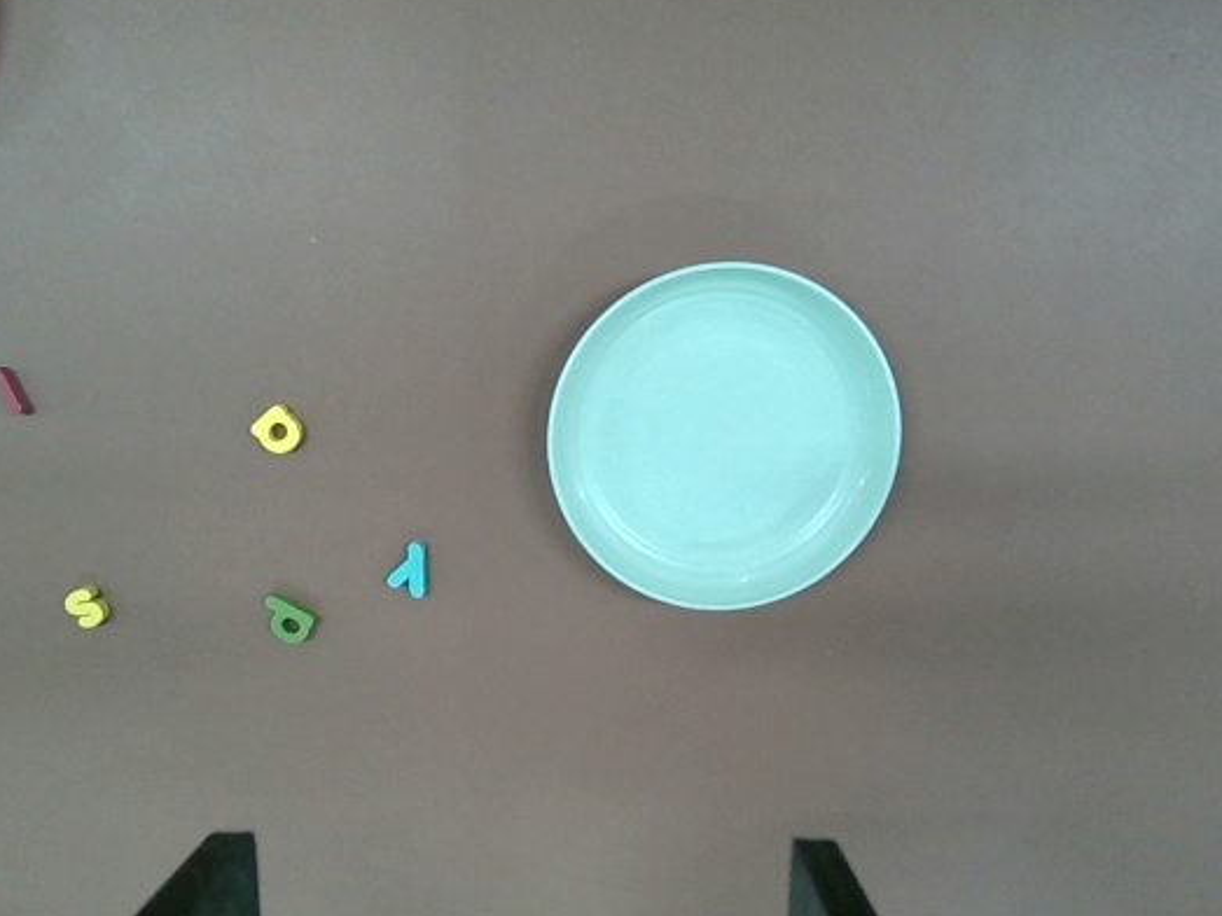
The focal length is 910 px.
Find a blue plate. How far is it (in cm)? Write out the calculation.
Pixel: (723, 433)
Endpoints: (547, 435), (900, 435)
Span in pixels = 900 - 547 = 353 px
Actual span ≈ 19.8 cm
Distance = focal length · actual span / span in pixels = 910 · 19.8 / 353 = 51.0 cm
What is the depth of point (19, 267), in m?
0.51
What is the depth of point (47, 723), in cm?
59.6
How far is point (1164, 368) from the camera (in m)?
0.52
